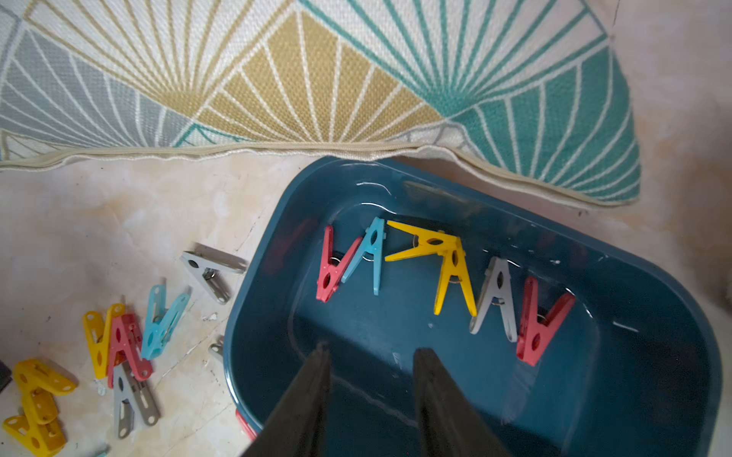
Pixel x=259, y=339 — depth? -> 7.0 inches.
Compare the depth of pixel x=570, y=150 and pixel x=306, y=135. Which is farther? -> Pixel x=306, y=135.
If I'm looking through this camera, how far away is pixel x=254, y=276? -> 6.2 inches.
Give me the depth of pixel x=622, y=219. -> 7.8 inches.
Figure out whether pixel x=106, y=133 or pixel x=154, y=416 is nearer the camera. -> Pixel x=106, y=133.
